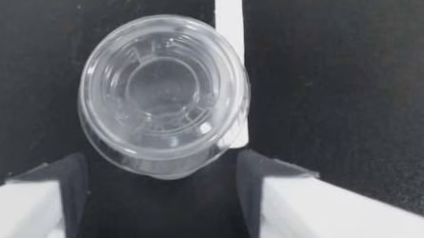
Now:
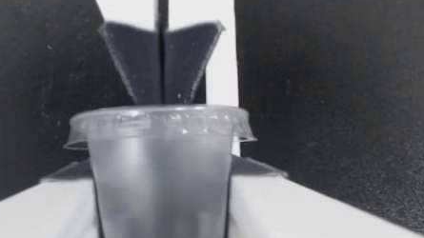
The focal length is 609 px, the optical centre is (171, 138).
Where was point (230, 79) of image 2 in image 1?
[235, 31]
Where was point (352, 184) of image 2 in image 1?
[340, 117]
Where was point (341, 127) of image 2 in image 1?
[332, 70]
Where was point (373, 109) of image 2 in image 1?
[360, 55]
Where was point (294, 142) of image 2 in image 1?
[291, 83]
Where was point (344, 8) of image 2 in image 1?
out of view
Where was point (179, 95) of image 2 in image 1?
moved
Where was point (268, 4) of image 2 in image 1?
out of view
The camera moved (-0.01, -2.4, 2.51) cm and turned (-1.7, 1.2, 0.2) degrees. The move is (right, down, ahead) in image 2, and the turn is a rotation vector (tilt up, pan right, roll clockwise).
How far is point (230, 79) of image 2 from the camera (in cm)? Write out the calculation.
Same point in image 1: (235, 31)
Lens distortion: small
With the camera's turn undone = (235, 31) rotated by (1.7, -1.2, -0.2) degrees = (222, 12)
Disparity in y = 12 - 79 = -67 px
Pixels from centre = 12 - 138 = -126 px
Depth = (focal length * move down - pixels from centre * move ahead) / disparity = (609 * (-2.4) - (-126) * 2.51) / (-67) = (-1461.6 - (-316.26)) / (-67) = -1145.34 / (-67) = 17.1 cm
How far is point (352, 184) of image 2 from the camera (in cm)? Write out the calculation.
Same point in image 1: (340, 117)
Lens distortion: small
With the camera's turn undone = (340, 117) rotated by (1.7, -1.2, -0.2) degrees = (326, 98)
Disparity in y = 98 - 184 = -86 px
Pixels from centre = 98 - 138 = -40 px
Depth = (focal length * move down - pixels from centre * move ahead) / disparity = (609 * (-2.4) - (-40) * 2.51) / (-86) = (-1461.6 - (-100.4)) / (-86) = -1361.2 / (-86) = 15.8 cm
